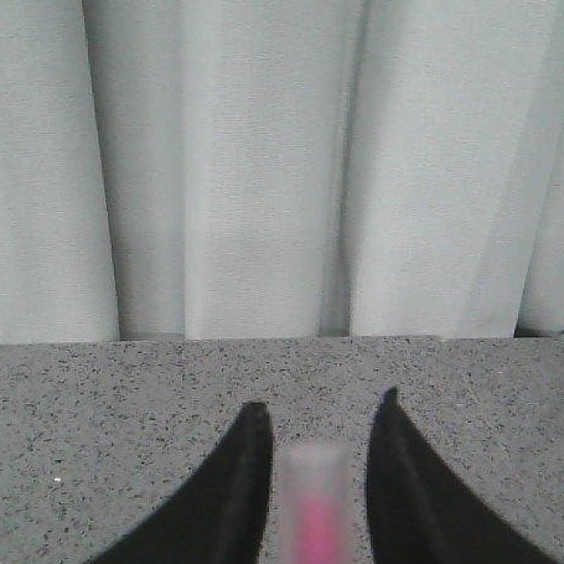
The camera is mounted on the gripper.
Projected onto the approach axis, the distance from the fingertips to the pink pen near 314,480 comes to 16.2 centimetres.
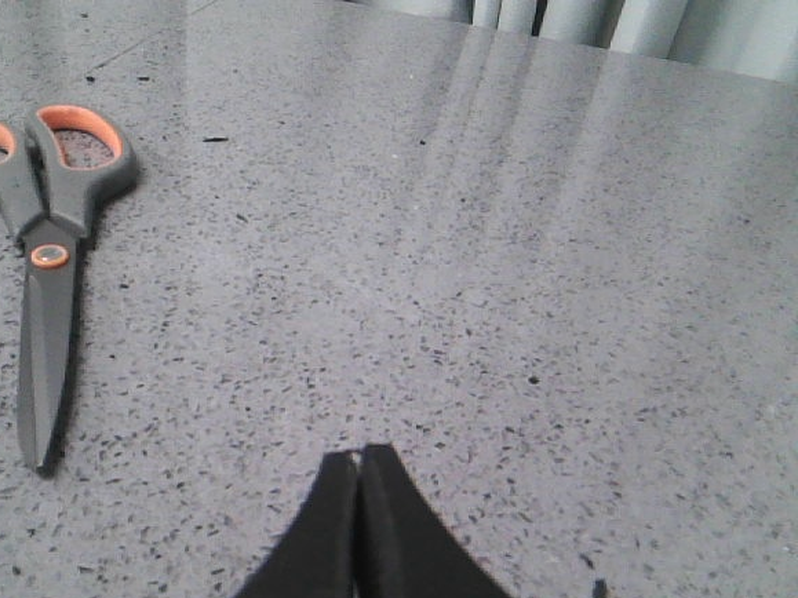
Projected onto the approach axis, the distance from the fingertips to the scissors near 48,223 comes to 13.0 centimetres.
